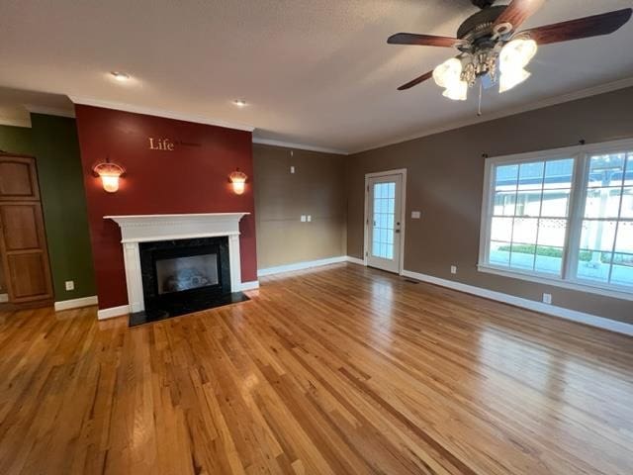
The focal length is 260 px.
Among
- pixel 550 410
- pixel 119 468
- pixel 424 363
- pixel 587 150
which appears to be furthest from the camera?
pixel 587 150

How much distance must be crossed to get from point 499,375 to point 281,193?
14.2 feet

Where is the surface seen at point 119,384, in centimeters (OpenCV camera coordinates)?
(-157, 117, 205)

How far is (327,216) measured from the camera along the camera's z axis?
5992 mm

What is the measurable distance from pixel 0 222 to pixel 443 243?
20.9ft

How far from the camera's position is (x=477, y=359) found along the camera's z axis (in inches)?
91.4

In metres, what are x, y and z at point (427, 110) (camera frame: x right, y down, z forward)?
(1.47, -1.68, 3.41)

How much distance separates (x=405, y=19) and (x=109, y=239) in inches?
151

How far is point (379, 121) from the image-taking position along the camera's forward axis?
3.82m

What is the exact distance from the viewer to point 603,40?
77.2 inches

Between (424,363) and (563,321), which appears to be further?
(563,321)

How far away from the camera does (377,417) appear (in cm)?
171

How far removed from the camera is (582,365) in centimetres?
222

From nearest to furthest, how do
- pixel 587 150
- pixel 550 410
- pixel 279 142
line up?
pixel 550 410 < pixel 587 150 < pixel 279 142

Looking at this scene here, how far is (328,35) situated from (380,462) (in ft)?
9.03

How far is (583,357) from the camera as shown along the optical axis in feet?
7.65

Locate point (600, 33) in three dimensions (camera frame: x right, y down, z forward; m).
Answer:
(1.44, -1.03, 1.30)

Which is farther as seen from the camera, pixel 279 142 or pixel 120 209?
pixel 279 142

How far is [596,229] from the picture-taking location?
288cm

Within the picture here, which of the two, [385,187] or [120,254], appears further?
[385,187]

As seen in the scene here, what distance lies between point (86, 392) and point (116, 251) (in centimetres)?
182

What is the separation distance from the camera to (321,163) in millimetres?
5758

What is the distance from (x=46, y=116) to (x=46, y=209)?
1195 mm
